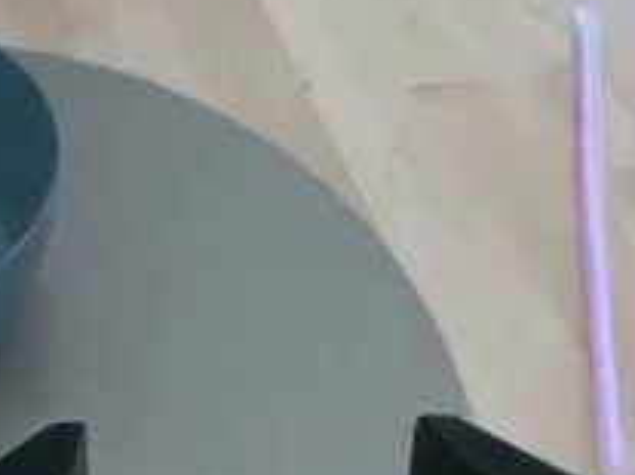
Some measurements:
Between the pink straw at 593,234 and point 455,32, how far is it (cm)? about 14.3 centimetres
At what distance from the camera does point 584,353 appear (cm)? about 36.4 centimetres
